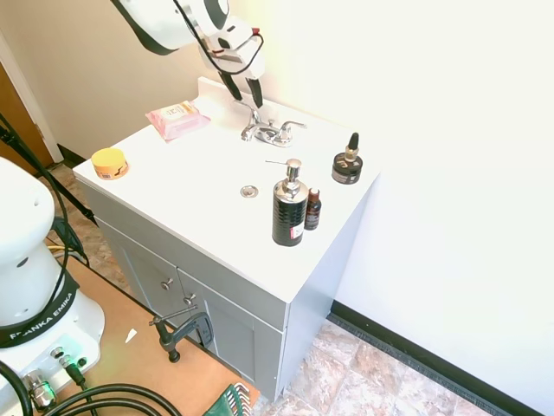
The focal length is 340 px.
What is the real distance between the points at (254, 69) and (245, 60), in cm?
3.0
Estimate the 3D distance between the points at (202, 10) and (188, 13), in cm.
2.6
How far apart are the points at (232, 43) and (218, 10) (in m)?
0.09
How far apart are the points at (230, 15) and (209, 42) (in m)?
0.07
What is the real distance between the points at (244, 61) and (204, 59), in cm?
17.2
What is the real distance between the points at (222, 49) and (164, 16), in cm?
17.2
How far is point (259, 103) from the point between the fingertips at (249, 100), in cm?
5.0
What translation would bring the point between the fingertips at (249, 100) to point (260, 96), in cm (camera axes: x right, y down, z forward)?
3.2, 0.3, -4.5
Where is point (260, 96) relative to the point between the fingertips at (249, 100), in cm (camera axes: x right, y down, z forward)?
3.0, 0.4, -4.8
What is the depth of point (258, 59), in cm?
75.4
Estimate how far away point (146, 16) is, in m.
0.61
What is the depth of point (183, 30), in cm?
63.6
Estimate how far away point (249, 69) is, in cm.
76.0
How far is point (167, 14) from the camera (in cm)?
61.8
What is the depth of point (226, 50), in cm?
75.0
